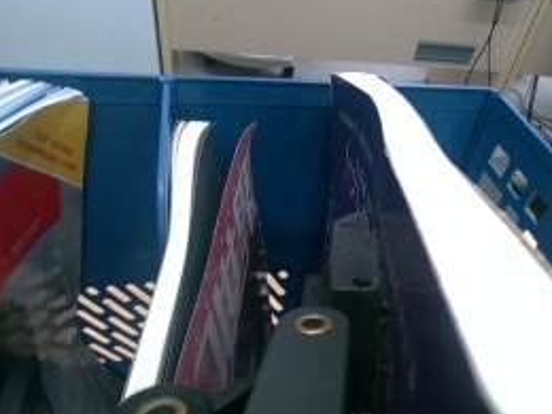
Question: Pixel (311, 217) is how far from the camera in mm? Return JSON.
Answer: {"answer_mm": 272}

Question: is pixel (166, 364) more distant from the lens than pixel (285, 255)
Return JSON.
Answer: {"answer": false}

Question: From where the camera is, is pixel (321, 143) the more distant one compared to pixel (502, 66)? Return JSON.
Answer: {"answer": false}

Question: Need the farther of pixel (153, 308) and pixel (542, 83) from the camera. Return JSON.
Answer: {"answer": "pixel (542, 83)"}

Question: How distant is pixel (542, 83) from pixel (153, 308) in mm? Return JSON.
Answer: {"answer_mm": 2133}

